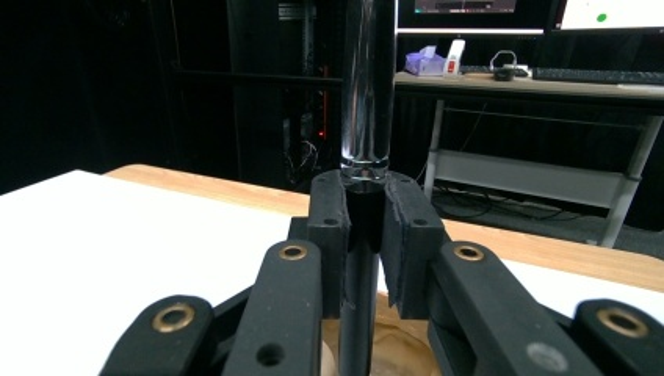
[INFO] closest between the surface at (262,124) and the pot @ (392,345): pot @ (392,345)
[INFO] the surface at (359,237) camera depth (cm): 9.0
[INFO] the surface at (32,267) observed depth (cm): 32.3
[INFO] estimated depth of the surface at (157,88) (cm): 140.1
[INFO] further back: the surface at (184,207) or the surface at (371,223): surface at (184,207)
